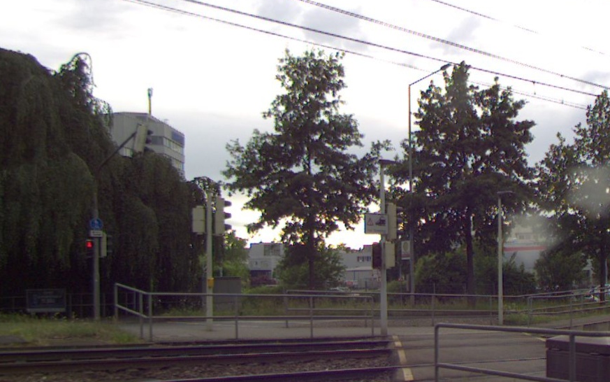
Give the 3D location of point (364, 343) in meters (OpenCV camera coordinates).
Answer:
(1.29, 3.14, 14.61)

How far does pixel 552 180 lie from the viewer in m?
39.2

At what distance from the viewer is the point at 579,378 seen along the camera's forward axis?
238 inches

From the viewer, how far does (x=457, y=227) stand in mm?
34141

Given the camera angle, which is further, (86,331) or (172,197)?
(172,197)

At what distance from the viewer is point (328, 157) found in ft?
102

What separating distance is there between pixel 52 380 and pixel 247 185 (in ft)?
66.0

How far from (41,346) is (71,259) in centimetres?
2011

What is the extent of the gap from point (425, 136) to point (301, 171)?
1093 centimetres

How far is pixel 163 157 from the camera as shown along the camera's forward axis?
2961cm

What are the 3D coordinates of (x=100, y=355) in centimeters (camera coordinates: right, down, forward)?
(-342, 270, 1200)

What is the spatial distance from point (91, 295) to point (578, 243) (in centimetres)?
2904

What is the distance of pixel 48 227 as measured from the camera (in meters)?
26.7

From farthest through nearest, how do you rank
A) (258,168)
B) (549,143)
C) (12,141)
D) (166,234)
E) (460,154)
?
(549,143)
(460,154)
(258,168)
(166,234)
(12,141)

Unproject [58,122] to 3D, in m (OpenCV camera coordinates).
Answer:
(-9.35, -2.41, 28.75)

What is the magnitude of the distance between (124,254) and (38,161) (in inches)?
260

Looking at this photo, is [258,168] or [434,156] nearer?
[258,168]

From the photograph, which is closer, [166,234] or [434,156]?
[166,234]

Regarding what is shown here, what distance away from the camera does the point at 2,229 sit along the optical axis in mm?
25673

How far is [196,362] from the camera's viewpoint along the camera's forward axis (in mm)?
11269

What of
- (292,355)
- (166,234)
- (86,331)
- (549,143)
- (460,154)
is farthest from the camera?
(549,143)

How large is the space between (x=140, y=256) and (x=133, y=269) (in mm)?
4744

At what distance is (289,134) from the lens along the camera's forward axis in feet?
97.6
